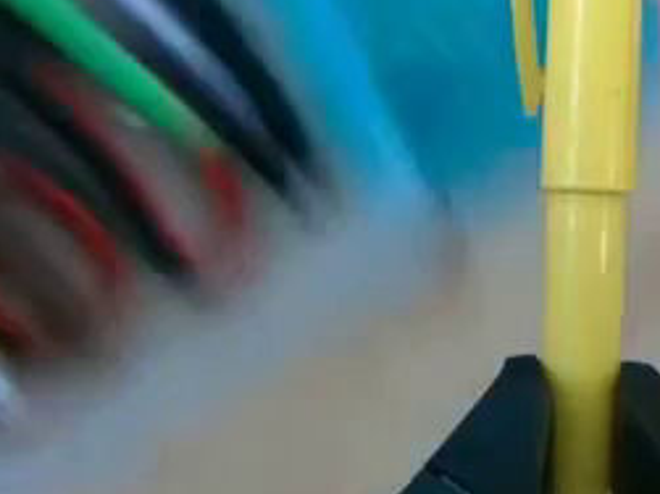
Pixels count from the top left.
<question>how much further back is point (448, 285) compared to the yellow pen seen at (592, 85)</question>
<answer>approximately 18.2 centimetres</answer>
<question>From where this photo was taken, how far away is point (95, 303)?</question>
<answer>approximately 21.8 centimetres</answer>
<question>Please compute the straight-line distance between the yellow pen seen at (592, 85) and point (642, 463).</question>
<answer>approximately 4.9 centimetres</answer>
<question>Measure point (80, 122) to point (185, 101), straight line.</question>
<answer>approximately 2.8 centimetres</answer>
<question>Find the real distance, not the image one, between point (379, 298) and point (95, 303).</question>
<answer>approximately 8.8 centimetres</answer>
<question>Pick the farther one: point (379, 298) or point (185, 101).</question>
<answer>point (379, 298)</answer>
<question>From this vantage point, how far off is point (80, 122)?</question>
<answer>approximately 21.8 centimetres</answer>
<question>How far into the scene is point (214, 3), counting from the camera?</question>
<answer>approximately 24.4 centimetres</answer>
